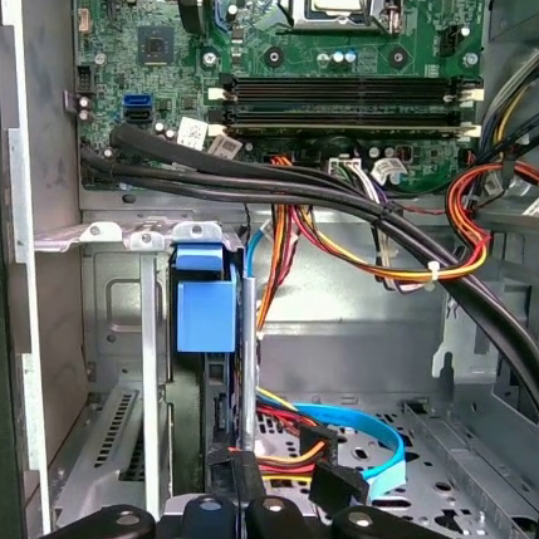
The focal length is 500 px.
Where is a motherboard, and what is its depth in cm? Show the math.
Position in the image: (315, 64)
Endpoints: (77, 78), (479, 78)
Span in pixels = 479 − 77 = 402 px
True span ≈ 24.1 cm
Distance from the camera = focal length × true span / span in pixels = 500 × 24.1 / 402 = 30.0 cm
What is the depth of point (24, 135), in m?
0.162
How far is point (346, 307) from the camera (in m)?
0.338
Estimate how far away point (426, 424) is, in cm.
32.6
